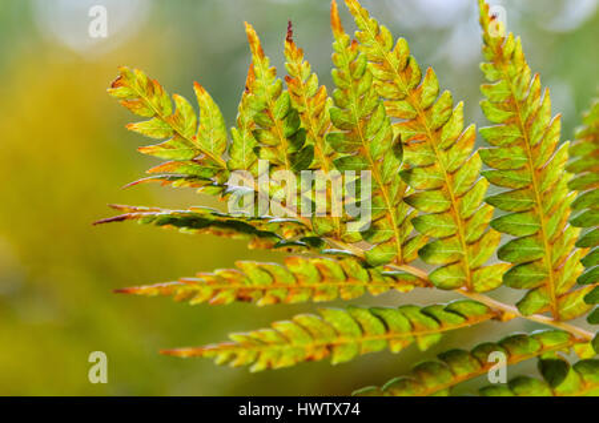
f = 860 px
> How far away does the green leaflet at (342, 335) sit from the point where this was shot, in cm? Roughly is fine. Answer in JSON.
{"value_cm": 16}
